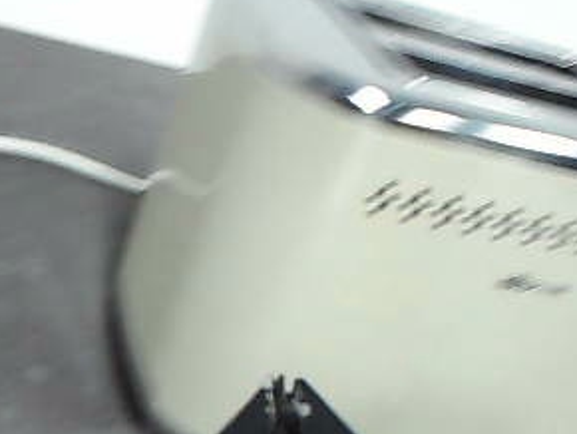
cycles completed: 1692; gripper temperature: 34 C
Can you tell how far the small dark logo at pixel (526, 283) is from the camera? -> 13.6 inches
What is the distance between the camera and the toaster at pixel (432, 289)? -> 13.1 inches
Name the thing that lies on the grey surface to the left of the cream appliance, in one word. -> Cord
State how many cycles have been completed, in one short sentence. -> 1692 cycles have been completed.
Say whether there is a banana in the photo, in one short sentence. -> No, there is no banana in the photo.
Distance from camera: which is greater, point (58, 361) or point (373, 229)? -> point (58, 361)
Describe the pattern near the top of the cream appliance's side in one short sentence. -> It has a row of short, dark slanted marks.
